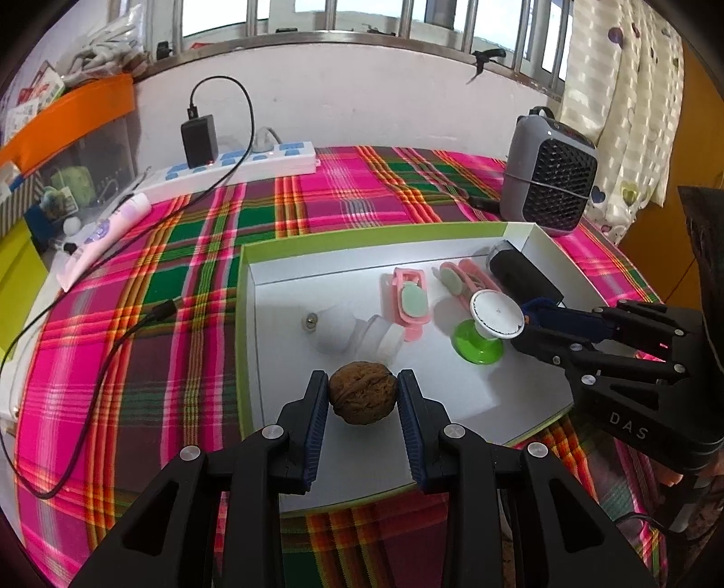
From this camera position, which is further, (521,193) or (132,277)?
(521,193)

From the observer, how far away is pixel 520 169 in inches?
8.46

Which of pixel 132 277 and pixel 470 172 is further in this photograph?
pixel 470 172

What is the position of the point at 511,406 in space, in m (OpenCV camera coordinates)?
(0.084, 0.056, 0.134)

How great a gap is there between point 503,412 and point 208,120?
1.339 feet

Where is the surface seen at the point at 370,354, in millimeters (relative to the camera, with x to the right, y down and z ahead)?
(4, 22, 128)

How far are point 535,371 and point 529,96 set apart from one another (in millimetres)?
658

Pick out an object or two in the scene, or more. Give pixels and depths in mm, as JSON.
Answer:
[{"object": "walnut", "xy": [362, 398], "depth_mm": 107}, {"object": "white tray", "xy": [534, 235], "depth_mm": 209}]

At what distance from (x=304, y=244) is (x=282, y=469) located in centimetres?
13.1

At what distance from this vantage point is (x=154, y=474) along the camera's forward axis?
93 millimetres

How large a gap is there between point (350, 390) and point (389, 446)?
0.038 metres

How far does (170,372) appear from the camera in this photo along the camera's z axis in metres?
0.133

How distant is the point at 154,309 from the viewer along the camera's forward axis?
0.150 meters

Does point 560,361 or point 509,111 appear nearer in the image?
point 560,361

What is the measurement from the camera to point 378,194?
0.930 feet

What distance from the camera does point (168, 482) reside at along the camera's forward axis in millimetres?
48

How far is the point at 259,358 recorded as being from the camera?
144 mm

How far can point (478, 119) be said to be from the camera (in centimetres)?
46.3
